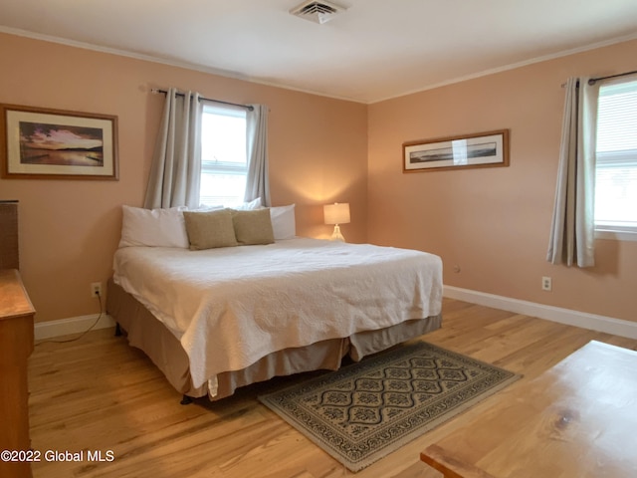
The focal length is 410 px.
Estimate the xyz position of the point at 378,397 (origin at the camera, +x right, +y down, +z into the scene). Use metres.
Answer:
(0.33, 0.88, 2.26)

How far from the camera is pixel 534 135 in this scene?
12.0 ft

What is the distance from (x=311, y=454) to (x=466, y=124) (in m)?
3.55

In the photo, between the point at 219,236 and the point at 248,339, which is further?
the point at 219,236

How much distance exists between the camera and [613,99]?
322 cm

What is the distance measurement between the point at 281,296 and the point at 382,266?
0.79 metres

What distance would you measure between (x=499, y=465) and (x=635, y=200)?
3159 millimetres

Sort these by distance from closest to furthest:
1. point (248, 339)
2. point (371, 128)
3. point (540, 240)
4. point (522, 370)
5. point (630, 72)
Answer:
point (248, 339)
point (522, 370)
point (630, 72)
point (540, 240)
point (371, 128)

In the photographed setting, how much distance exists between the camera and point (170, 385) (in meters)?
2.41

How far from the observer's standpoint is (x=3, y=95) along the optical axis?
2973 millimetres

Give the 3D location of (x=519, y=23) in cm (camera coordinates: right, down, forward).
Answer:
(141, -151, 288)

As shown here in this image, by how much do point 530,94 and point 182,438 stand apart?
3814 mm

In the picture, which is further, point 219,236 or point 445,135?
point 445,135

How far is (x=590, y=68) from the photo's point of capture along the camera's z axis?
3318mm

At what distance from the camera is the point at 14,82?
301 centimetres

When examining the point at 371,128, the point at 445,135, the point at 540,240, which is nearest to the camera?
the point at 540,240

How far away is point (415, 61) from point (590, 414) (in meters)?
3.32

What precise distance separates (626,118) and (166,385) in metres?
3.81

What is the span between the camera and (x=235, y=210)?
3.72 m

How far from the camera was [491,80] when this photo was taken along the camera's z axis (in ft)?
13.0

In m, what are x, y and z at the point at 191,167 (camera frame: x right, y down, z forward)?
(-1.15, -0.65, 3.73)

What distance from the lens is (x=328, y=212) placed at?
4.63 m
